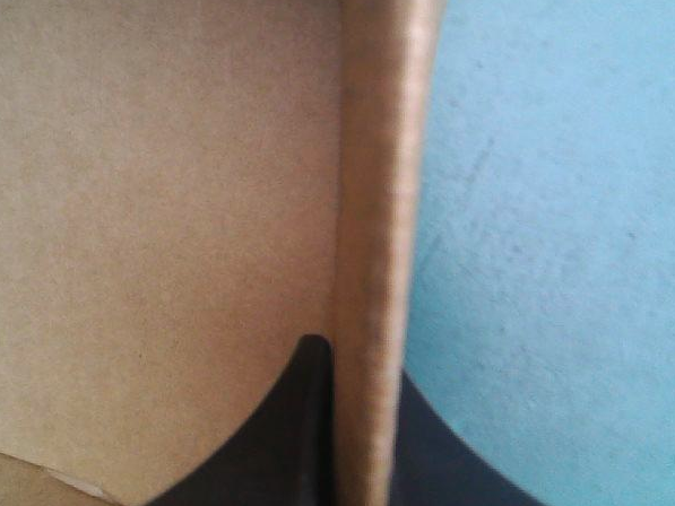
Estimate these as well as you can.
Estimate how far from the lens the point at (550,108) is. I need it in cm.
26.4

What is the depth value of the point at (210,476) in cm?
7.1

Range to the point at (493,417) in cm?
26.4

